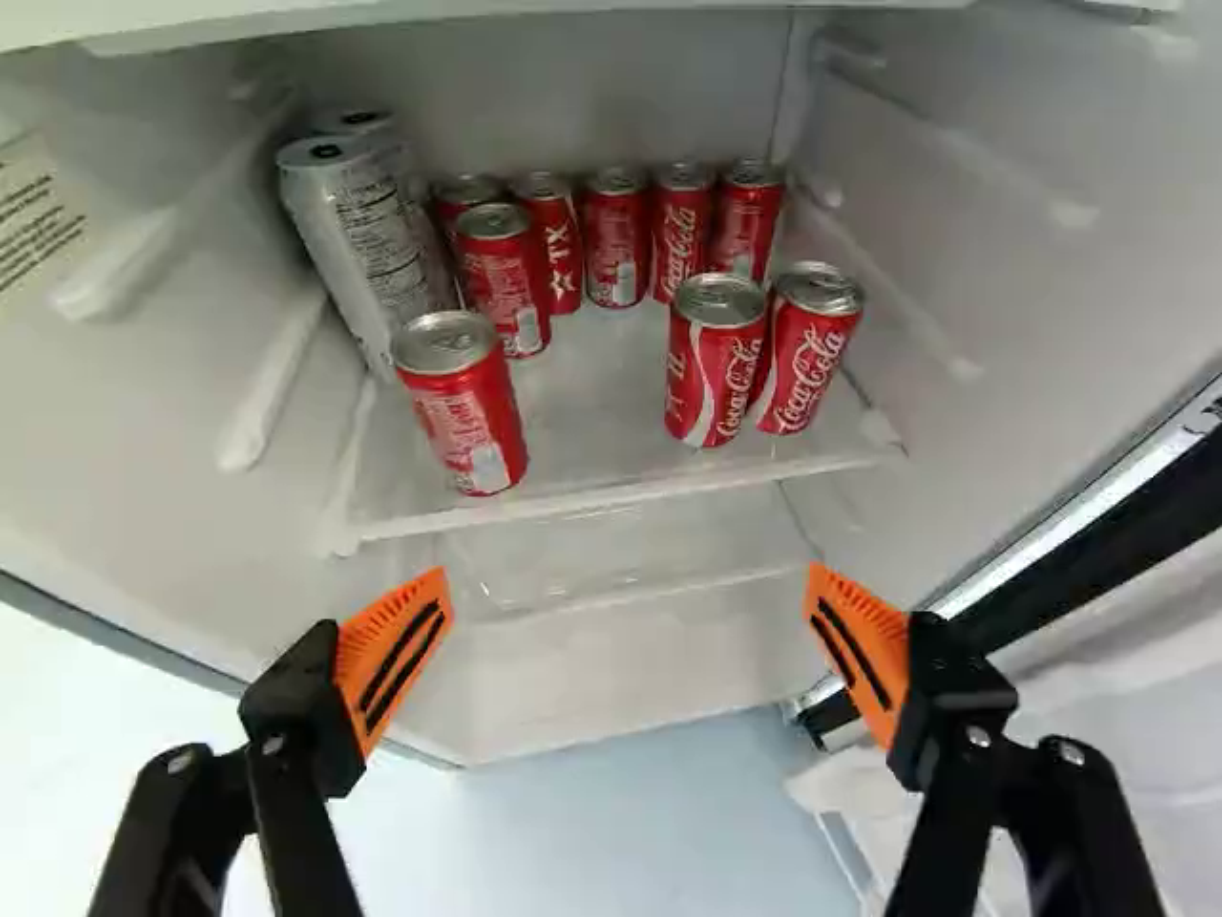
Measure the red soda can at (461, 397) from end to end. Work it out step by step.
Physical span ≈ 10.9 cm
Endpoints: (434, 314), (493, 491)
Apparent span = √((493 − 434)² + (491 − 314)²) = 187 px
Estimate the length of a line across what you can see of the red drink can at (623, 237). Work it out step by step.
Physical span ≈ 5.4 cm
Endpoints: (585, 237), (648, 237)
Apparent span = 648 − 585 = 63 px
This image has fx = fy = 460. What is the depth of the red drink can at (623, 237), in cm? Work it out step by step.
Depth = focal length × physical span ÷ apparent span = 460 × 5.4 ÷ 63 = 39.4 cm
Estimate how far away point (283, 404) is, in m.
0.258
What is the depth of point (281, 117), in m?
0.281
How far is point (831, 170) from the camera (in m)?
0.352
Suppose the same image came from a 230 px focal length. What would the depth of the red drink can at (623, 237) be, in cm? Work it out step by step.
Depth = focal length × physical span ÷ apparent span = 230 × 5.4 ÷ 63 = 19.7 cm
